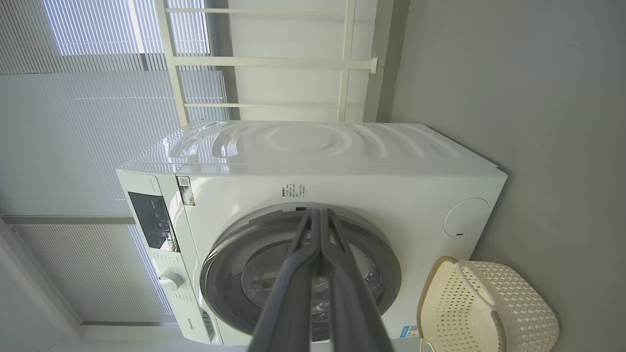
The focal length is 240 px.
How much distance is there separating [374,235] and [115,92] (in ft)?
4.429

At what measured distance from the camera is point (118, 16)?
0.994 m

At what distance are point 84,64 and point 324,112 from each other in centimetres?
113.1

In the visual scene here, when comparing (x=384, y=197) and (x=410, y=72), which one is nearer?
(x=384, y=197)

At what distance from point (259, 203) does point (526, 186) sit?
1.710ft

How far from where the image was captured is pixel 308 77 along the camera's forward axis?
1.065 meters

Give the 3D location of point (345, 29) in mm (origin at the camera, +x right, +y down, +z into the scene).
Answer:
(133, -593, 985)

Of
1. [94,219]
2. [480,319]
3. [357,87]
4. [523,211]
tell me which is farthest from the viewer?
[94,219]

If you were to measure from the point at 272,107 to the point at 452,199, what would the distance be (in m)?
0.865

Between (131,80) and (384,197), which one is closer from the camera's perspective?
(384,197)

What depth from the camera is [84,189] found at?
53.31 inches

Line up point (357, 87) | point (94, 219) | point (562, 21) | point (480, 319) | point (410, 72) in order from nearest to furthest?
1. point (562, 21)
2. point (480, 319)
3. point (410, 72)
4. point (357, 87)
5. point (94, 219)

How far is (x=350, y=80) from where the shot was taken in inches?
43.19

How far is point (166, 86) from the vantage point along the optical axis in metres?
1.116

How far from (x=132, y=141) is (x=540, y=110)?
1566 millimetres

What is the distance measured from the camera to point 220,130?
0.625 m

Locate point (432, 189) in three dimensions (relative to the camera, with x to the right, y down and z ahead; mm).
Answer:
(236, 32, 477)

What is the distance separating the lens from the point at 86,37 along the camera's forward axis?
1.019m

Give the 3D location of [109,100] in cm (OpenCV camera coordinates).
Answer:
(-98.5, -35.6, 113.7)

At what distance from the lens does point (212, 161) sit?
1.574ft

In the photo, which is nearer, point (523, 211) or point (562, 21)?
point (562, 21)

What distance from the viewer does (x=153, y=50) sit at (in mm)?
1050

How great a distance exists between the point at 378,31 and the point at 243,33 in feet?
1.854
